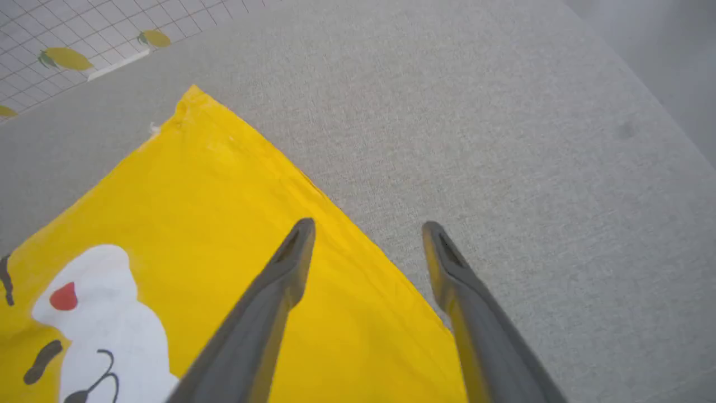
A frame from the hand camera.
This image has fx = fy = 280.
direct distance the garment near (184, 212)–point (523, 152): 26.0 cm
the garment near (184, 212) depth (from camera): 21.7 cm
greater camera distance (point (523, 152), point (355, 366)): point (523, 152)
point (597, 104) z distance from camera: 20.2 cm
